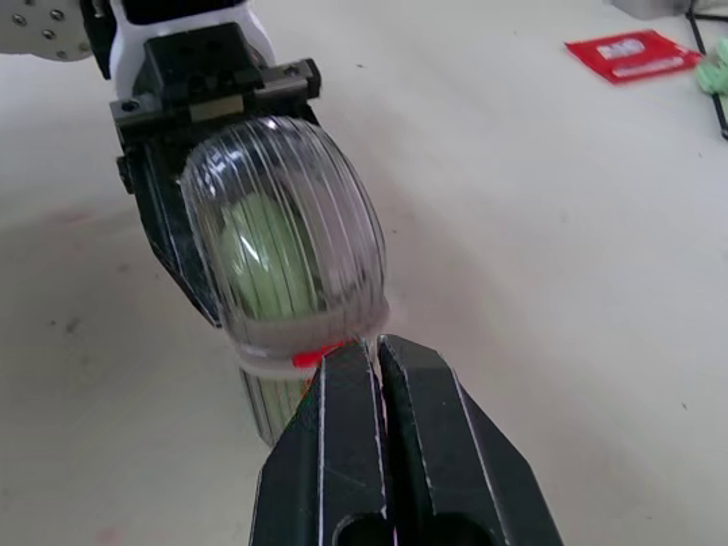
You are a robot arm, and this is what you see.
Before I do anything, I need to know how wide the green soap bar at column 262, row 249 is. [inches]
Roughly 0.8 in.
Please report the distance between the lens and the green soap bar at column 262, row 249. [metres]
Roughly 0.133 m.
